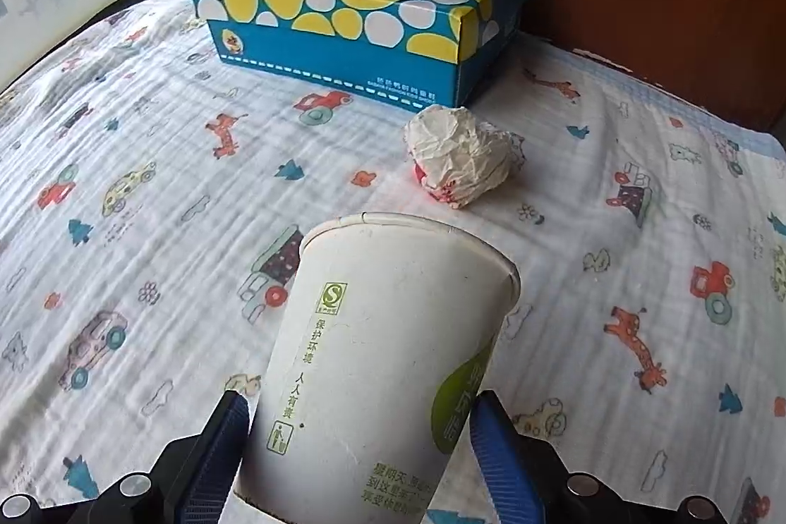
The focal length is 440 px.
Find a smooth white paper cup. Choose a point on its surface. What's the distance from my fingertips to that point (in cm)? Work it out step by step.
Where the fingertips would meet: pixel (359, 401), depth ≈ 13.1 cm
Smooth white paper cup: pixel (378, 369), depth ≈ 10.0 cm
Ahead = object depth - fingertip depth = 10.0 - 13.1 = -3.1 cm
Right of the fingertips ≈ 0.4 cm
Down from the fingertips ≈ -1.6 cm
Straight-line distance = √(ahead² + right² + down²) = √((-3.1)² + 0.4² + (-1.6)²) = 3.5 cm
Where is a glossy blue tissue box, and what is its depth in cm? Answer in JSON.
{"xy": [357, 20], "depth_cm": 22.6}
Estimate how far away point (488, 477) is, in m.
0.100
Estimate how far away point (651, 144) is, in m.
0.256
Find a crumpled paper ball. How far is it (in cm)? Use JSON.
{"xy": [459, 164], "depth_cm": 21.0}
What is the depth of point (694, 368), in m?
0.174
